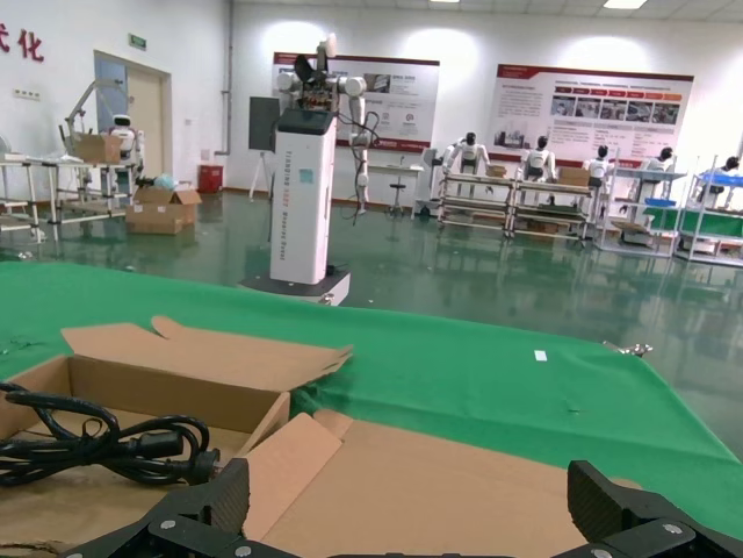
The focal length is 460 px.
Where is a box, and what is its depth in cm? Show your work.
Position in the image: (158, 212)
Edge pixels: (127, 209), (195, 212)
Size in pixels = √((195 - 127)² + (212 - 209)²) = 68 px
Physical size ≈ 69.2 cm
Depth = focal length · physical size / size in pixels = 460 · 69.2 / 68 = 468.1 cm
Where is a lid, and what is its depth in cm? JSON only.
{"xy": [230, 359], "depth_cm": 56.3}
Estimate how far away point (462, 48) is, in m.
6.18
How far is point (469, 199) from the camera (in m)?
6.16
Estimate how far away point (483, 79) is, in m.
6.24
